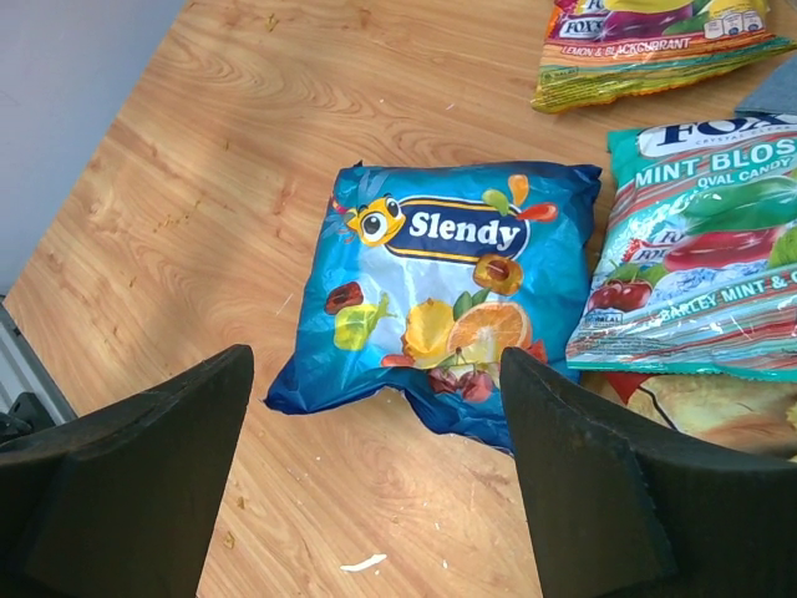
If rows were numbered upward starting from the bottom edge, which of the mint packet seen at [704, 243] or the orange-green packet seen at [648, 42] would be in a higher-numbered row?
The orange-green packet
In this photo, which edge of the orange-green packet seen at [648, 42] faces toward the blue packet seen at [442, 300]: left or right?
Left
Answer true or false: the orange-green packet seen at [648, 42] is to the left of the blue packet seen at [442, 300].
False
